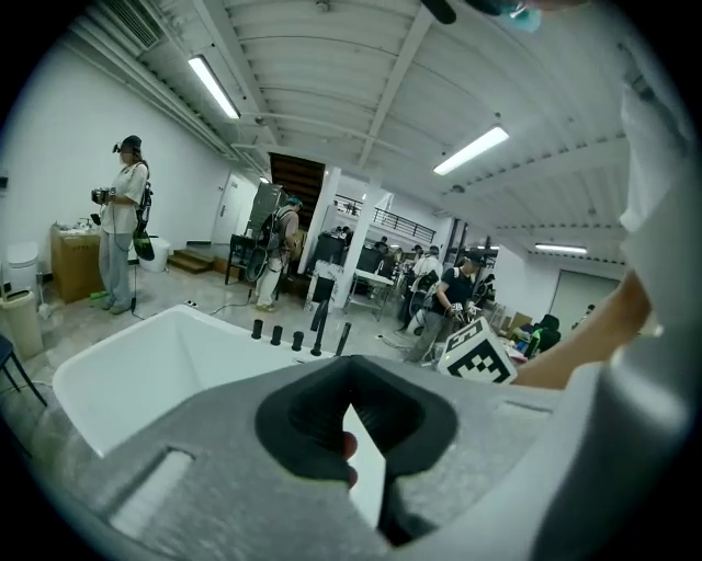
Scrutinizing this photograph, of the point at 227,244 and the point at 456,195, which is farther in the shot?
the point at 227,244

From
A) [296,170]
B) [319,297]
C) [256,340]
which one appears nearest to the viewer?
[256,340]

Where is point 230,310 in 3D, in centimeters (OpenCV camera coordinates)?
(-157.5, 41.7, 187.6)

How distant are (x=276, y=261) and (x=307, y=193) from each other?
2.608 meters

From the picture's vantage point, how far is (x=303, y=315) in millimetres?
2471

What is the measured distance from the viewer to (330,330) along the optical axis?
7.556ft

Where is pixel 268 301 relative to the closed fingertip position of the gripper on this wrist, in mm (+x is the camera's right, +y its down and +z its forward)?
(-1193, 275, 2102)

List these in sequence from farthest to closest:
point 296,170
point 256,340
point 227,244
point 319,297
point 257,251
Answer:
point 227,244, point 296,170, point 319,297, point 257,251, point 256,340

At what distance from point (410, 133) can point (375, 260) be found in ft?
7.839

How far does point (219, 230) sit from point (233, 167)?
6.020 feet

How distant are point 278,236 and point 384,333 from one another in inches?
88.19

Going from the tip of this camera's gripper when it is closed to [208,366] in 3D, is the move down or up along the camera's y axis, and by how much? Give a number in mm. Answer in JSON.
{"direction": "down", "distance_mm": 399}

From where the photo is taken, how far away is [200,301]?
1.745 m

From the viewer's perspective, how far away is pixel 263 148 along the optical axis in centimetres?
263.3

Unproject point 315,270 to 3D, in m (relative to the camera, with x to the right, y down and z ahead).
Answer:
(-0.572, -0.140, 2.594)

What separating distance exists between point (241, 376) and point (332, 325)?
182.0 cm

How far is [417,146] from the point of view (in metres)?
2.025

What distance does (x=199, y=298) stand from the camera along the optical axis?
1.797 m

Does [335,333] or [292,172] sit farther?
[292,172]

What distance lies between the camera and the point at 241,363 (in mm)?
673

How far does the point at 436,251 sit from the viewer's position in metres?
2.830

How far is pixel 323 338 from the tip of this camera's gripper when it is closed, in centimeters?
210.8

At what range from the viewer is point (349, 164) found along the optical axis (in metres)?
2.818

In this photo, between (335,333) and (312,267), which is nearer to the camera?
(335,333)

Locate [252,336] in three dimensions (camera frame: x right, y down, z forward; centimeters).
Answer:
(-47.1, 27.9, 70.3)

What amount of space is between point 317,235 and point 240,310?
2408 millimetres

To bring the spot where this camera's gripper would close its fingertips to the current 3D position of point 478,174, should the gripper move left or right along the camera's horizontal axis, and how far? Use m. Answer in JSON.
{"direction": "right", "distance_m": 2.065}
